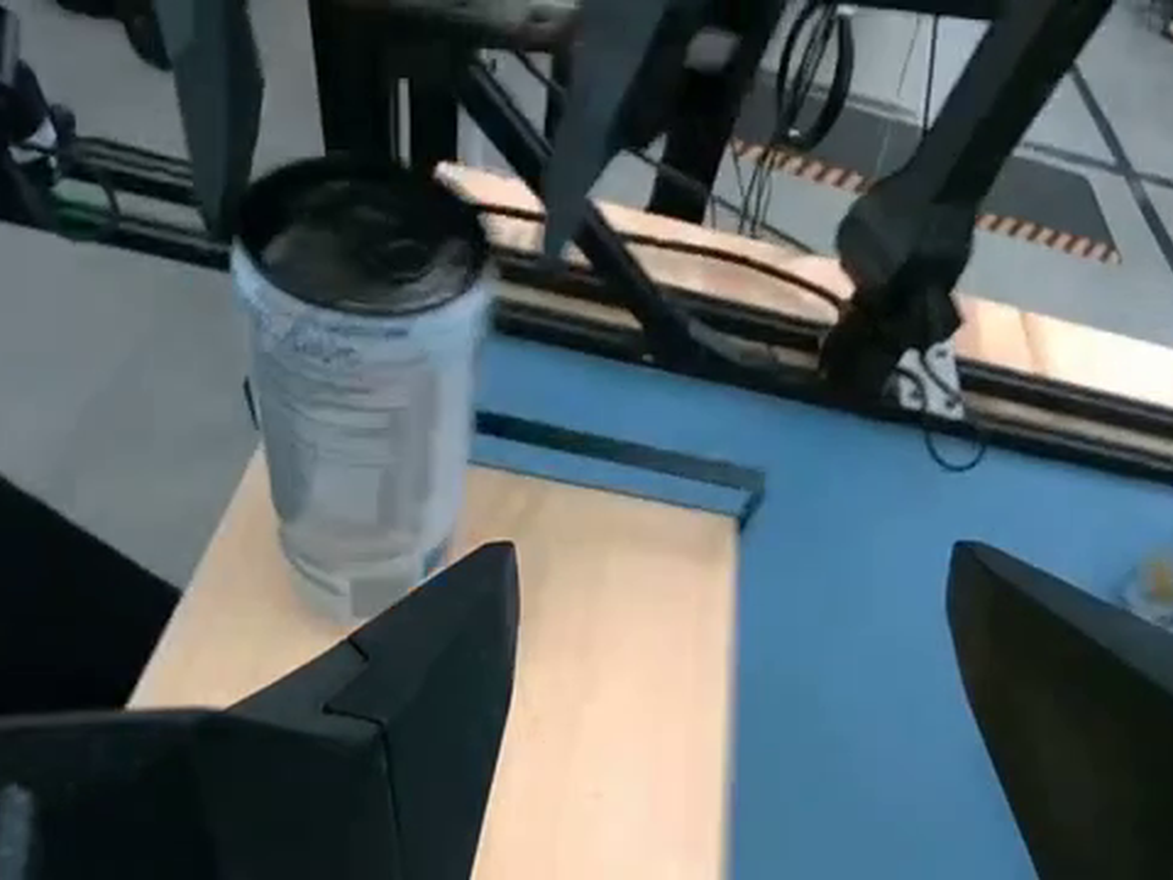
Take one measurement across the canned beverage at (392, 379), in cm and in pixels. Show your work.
Real size ~ 4.9 cm
Endpoints: (257, 403), (474, 366)
Apparent size = sqrt((474 - 257)**2 + (403 - 366)**2) = 220 px
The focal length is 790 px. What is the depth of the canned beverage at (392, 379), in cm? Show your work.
Distance from the camera = focal length * real size / apparent size = 790 * 4.9 / 220 = 17.6 cm
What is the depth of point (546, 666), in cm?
27.9
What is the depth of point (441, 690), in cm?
7.4
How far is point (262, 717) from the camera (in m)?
0.06
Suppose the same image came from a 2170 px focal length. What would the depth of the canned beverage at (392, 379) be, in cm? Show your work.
Distance from the camera = focal length * real size / apparent size = 2170 * 4.9 / 220 = 48.3 cm
